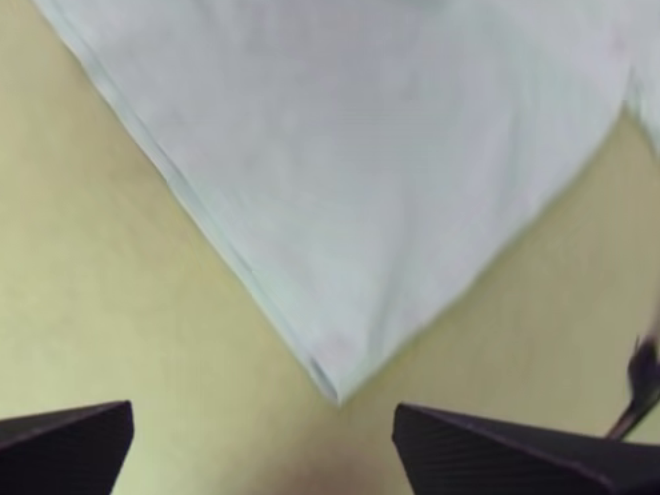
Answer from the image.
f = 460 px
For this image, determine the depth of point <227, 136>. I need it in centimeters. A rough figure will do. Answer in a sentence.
It's roughly 24 cm from the lens.

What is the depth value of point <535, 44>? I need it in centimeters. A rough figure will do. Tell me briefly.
Roughly 32 cm from the viewpoint.

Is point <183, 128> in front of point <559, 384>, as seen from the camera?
yes

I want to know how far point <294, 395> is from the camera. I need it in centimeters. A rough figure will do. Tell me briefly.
24 cm, roughly.

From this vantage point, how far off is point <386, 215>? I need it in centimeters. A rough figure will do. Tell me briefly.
Depth: 26 cm.

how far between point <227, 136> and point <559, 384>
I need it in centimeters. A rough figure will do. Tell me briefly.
About 28 cm.

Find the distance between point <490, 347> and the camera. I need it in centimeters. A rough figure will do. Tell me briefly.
About 28 cm.

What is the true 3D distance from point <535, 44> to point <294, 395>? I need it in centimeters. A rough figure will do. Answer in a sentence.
They're about 32 cm apart.

